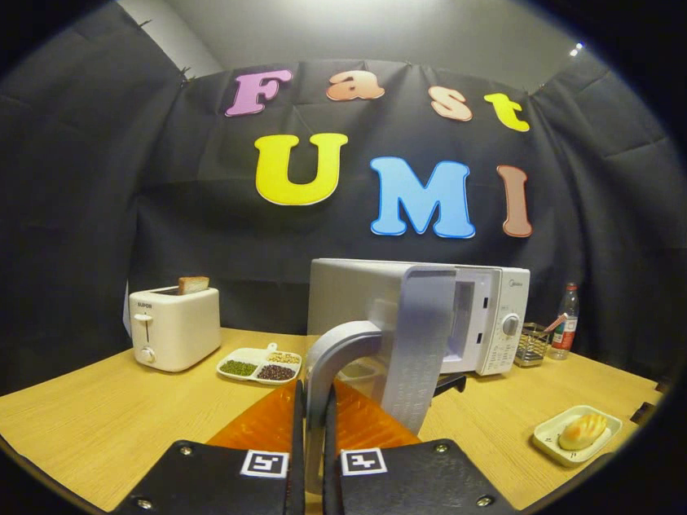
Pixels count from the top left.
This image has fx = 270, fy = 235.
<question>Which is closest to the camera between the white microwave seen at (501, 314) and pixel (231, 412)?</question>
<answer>Pixel (231, 412)</answer>
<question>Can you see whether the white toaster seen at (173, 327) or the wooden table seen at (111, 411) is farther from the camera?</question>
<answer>The white toaster</answer>
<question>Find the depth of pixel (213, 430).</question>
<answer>23.6 cm</answer>
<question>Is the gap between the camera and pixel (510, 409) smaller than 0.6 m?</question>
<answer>Yes</answer>
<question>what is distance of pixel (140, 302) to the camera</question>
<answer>37.3 cm</answer>
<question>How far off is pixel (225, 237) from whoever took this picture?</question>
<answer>78.8 cm</answer>
